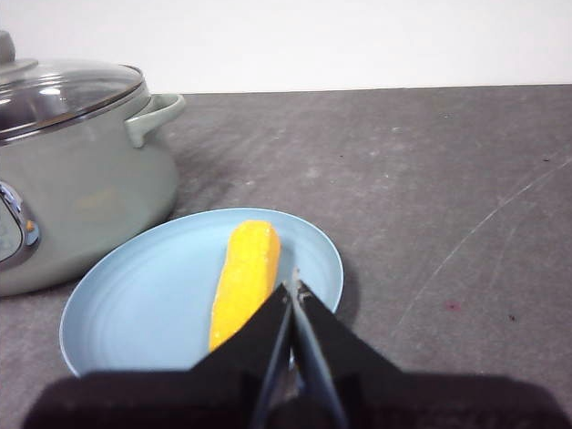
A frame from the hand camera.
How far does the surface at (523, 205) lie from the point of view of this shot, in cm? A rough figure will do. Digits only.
37
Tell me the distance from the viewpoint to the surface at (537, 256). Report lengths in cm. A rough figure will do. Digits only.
32
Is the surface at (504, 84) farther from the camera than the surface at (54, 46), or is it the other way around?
surface at (54, 46)
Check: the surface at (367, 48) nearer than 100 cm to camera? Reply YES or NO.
YES
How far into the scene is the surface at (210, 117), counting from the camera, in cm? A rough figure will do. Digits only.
72
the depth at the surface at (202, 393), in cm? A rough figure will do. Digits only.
5
